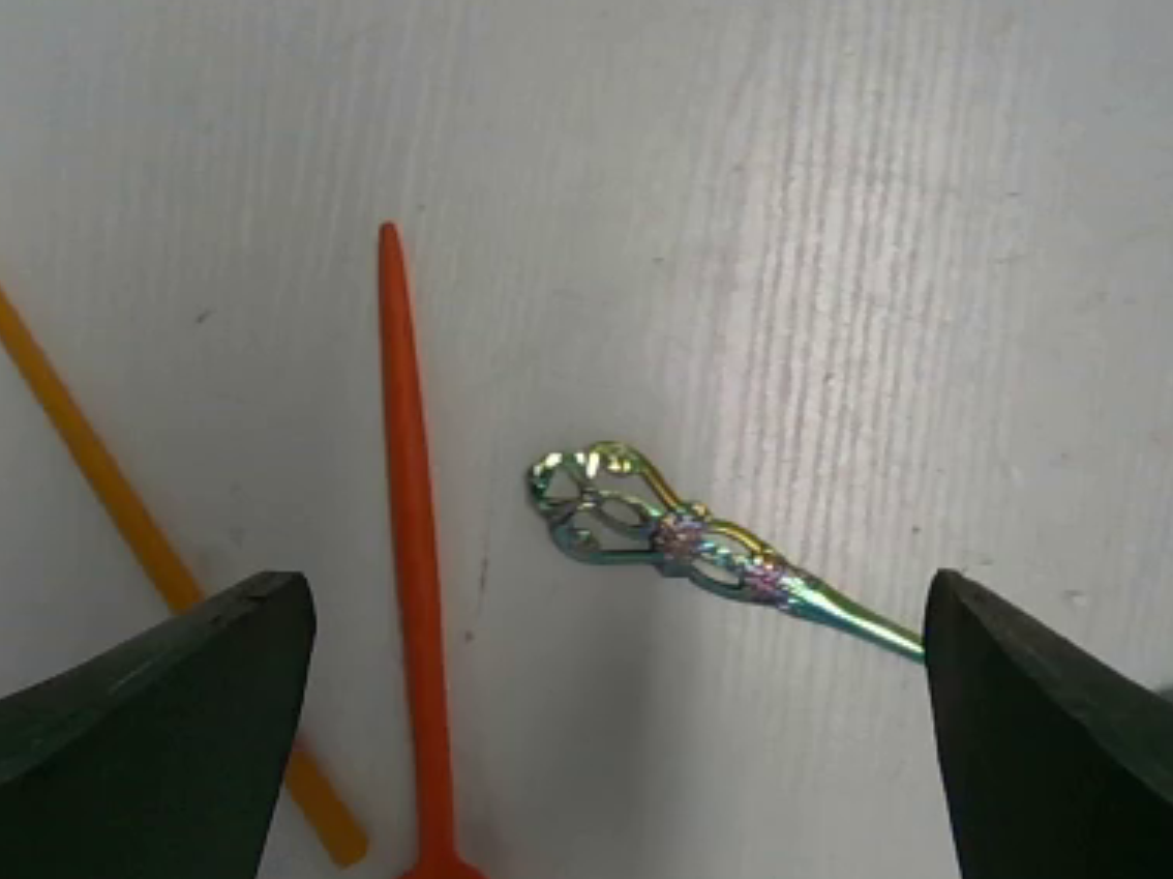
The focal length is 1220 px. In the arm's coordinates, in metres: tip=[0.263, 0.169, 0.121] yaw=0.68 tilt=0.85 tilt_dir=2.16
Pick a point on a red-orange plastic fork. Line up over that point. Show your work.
Red-orange plastic fork: pixel (417, 638)
Where the gripper would land: (579, 526)
Offset right in the picture ≈ -0.033 m
Offset up in the picture ≈ -0.023 m
Picture right, in the arm's axes = (cos(yaw), sin(yaw)) = (cos(0.68), sin(0.68)) = (0.778, 0.629)
Picture up, in the arm's axes = (-sin(yaw), cos(yaw)) = (-0.629, 0.778)
Move = offset right × picture right + offset up × picture up = -0.033 × (0.778, 0.629) + (-0.023) × (-0.629, 0.778) = (-0.011, -0.039) m
Target = tip + move = (0.263, 0.169) + (-0.011, -0.039) = (0.252, 0.130) m
Length of the move = √((-0.011)² + (-0.039)²) = 0.041 m
Lined up before moving (within 0.02 m)? 0.041 ≥ 0.02, so no
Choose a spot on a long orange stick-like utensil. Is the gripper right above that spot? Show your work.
Long orange stick-like utensil: pixel (76, 439)
Where the gripper would land: (579, 526)
Offset right in the picture ≈ -0.103 m
Offset up in the picture ≈ 0.018 m
Picture right, in the arm's axes = (cos(yaw), sin(yaw)) = (cos(0.68), sin(0.68)) = (0.778, 0.629)
Picture up, in the arm's axes = (-sin(yaw), cos(yaw)) = (-0.629, 0.778)
Move = offset right × picture right + offset up × picture up = -0.103 × (0.778, 0.629) + 0.018 × (-0.629, 0.778) = (-0.091, -0.051) m
Target = tip + move = (0.263, 0.169) + (-0.091, -0.051) = (0.172, 0.118) m
Length of the move = √((-0.091)² + (-0.051)²) = 0.104 m
Lined up (within 0.02 m)? 0.104 ≥ 0.02, so no
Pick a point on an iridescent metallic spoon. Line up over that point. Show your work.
Iridescent metallic spoon: pixel (696, 538)
Where the gripper would land: (579, 526)
Offset right in the picture ≈ 0.025 m
Offset up in the picture ≈ -0.002 m
Picture right, in the arm's axes = (cos(yaw), sin(yaw)) = (cos(0.68), sin(0.68)) = (0.778, 0.629)
Picture up, in the arm's axes = (-sin(yaw), cos(yaw)) = (-0.629, 0.778)
Move = offset right × picture right + offset up × picture up = 0.025 × (0.778, 0.629) + (-0.002) × (-0.629, 0.778) = (0.021, 0.014) m
Target = tip + move = (0.263, 0.169) + (0.021, 0.014) = (0.284, 0.183) m
Length of the move = √(0.021² + 0.014²) = 0.025 m
Lined up before moving (within 0.02 m)? 0.025 ≥ 0.02, so no
